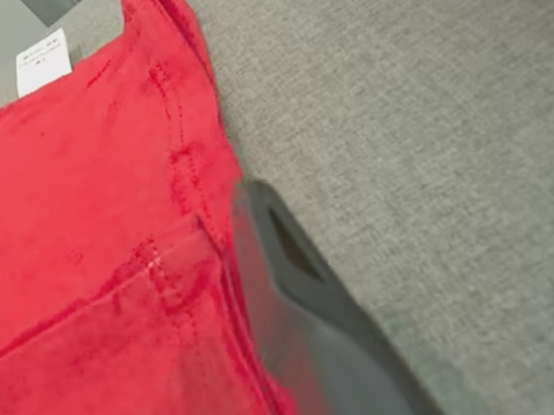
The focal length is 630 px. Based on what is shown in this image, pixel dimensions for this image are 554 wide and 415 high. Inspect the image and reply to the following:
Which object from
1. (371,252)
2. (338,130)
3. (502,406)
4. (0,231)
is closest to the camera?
(502,406)

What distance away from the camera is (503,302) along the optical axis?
135 mm

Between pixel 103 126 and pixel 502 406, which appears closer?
pixel 502 406

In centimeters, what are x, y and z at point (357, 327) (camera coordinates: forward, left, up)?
(8.4, -0.9, -1.4)

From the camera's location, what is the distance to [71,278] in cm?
17.6

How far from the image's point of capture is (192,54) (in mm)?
207

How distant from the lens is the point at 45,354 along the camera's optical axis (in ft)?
0.509

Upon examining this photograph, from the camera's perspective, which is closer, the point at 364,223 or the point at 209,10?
the point at 364,223

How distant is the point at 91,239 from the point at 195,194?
3.7 cm

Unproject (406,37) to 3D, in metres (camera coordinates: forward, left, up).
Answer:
(0.180, -0.033, 0.045)

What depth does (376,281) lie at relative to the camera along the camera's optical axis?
146 mm

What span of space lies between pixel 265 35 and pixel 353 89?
44 millimetres

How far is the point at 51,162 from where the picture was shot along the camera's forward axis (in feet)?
0.708

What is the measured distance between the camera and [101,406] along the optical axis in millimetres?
145

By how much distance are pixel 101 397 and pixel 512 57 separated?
123 mm

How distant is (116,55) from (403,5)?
10.6cm

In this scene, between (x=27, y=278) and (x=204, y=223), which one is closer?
(x=204, y=223)

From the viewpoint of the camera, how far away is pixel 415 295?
142 mm

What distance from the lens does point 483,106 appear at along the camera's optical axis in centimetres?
15.9

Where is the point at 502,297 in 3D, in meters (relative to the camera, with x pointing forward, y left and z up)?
(0.136, -0.040, -0.016)

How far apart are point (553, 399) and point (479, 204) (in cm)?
4.0

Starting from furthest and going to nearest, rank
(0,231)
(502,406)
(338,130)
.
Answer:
(0,231), (338,130), (502,406)

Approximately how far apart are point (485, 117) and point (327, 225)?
4.1 centimetres
